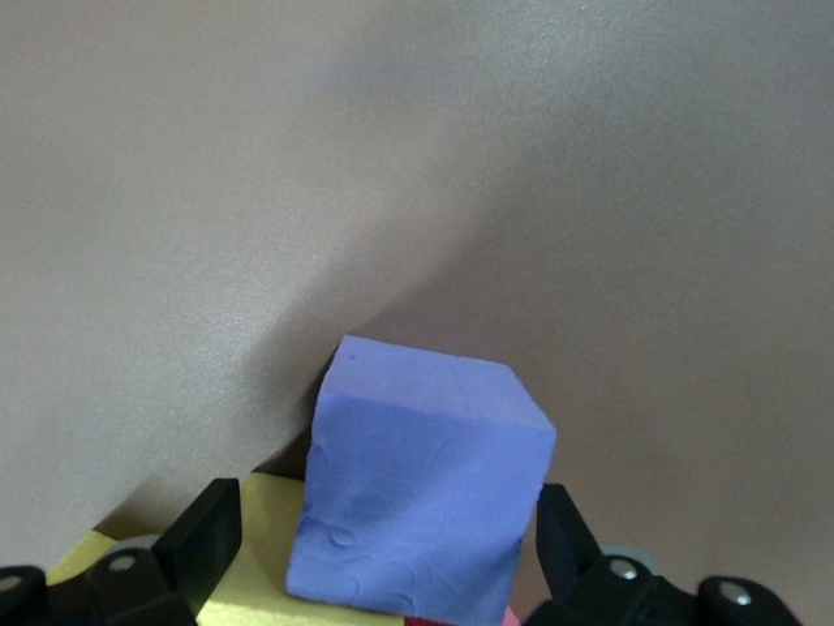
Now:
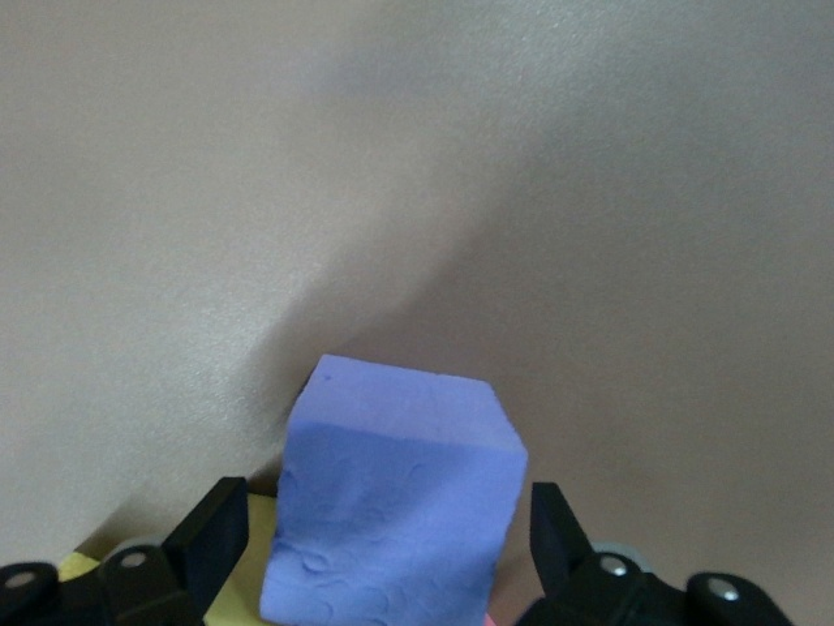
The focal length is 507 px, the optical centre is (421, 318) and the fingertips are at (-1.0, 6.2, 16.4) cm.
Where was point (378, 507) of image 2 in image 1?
[407, 483]
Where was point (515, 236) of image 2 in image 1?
[538, 219]
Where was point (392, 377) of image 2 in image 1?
[415, 358]
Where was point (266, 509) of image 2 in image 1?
[286, 490]
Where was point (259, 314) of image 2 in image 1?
[281, 294]
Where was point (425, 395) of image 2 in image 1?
[449, 375]
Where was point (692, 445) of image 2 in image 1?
[707, 432]
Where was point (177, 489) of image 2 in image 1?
[196, 470]
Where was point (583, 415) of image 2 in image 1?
[602, 399]
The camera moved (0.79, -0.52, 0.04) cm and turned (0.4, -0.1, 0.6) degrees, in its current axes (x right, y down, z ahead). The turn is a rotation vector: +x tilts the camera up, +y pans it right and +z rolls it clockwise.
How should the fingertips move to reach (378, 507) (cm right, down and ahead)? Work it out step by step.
Match in image 1: (407, 483)
Lens distortion: small
With the camera's turn undone = (407, 483) rotated by (-0.4, 0.1, -0.6) degrees = (410, 487)
Parallax in x = 410 − 378 = 32 px
Pixels from centre = 410 − 421 = -11 px
Depth = (focal length × move right − pixels from centre × move ahead) ÷ parallax = (507 × 0.79 − (-11) × 0.04) ÷ 32 = (400.53 − (-0.44)) ÷ 32 = 400.97 ÷ 32 = 12.5 cm
Right of the camera = (x − centre x) × depth ÷ focal length = (378 − 421) × 12.5 ÷ 507 = -1.1 cm
Down from the camera = (y − centre y) × depth ÷ focal length = (507 − 318) × 12.5 ÷ 507 = 4.7 cm
From the fingertips = (right, down, depth) − fingertips = (-1.1, 4.7, 12.5) − (-1.0, 6.2, 16.4) = (-0.1, -1.5, -3.9) cm
Between the fingers? no
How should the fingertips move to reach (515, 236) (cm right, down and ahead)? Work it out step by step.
Match in image 1: (538, 219)
Lens distortion: small
With the camera's turn undone = (538, 219) rotated by (-0.4, 0.1, -0.6) degrees = (538, 221)
Parallax in x = 538 − 515 = 23 px
Pixels from centre = 538 − 421 = 117 px
Depth = (focal length × move right − pixels from centre × move ahead) ÷ parallax = (507 × 0.79 − 117 × 0.04) ÷ 23 = (400.53 − 4.68) ÷ 23 = 395.85 ÷ 23 = 17.2 cm
Right of the camera = (x − centre x) × depth ÷ focal length = (515 − 421) × 17.2 ÷ 507 = 3.2 cm
Down from the camera = (y − centre y) × depth ÷ focal length = (236 − 318) × 17.2 ÷ 507 = -2.8 cm
From the fingertips = (right, down, depth) − fingertips = (3.2, -2.8, 17.2) − (-1.0, 6.2, 16.4) = (4.2, -9.0, 0.8) cm
Between the fingers? no
